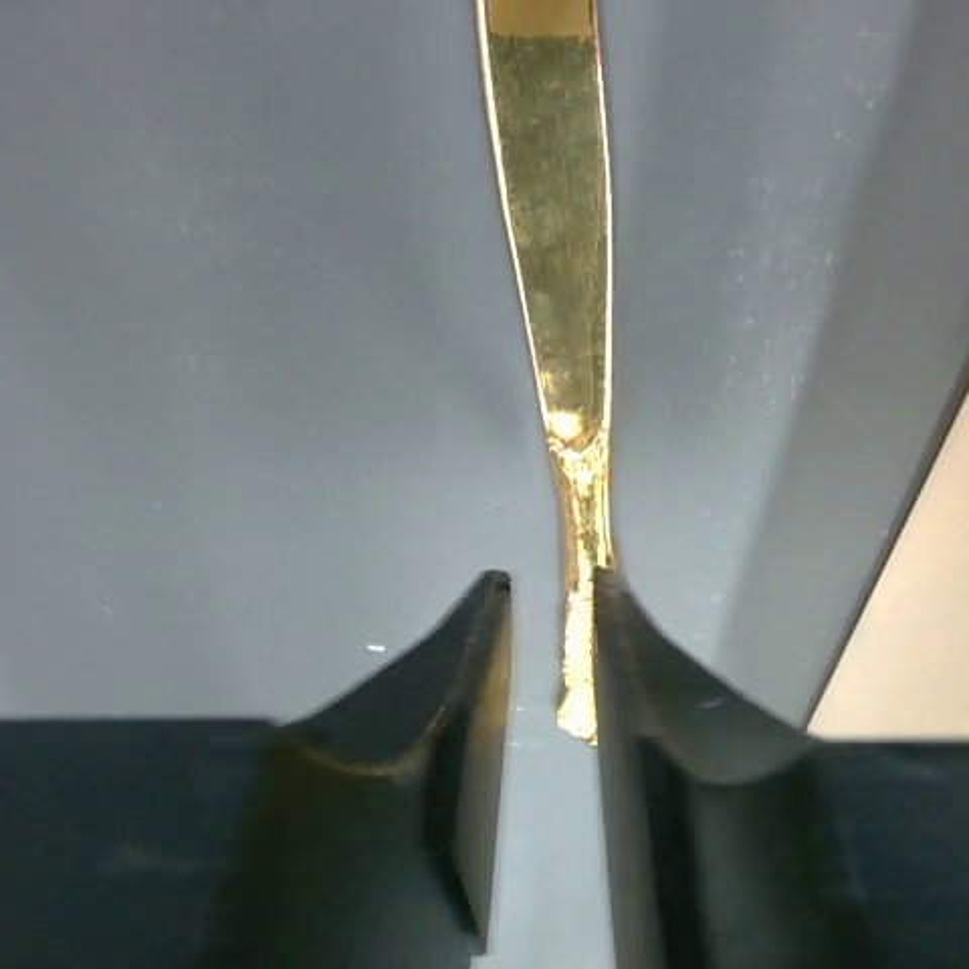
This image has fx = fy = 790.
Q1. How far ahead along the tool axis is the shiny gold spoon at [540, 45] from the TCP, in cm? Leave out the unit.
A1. 5.4

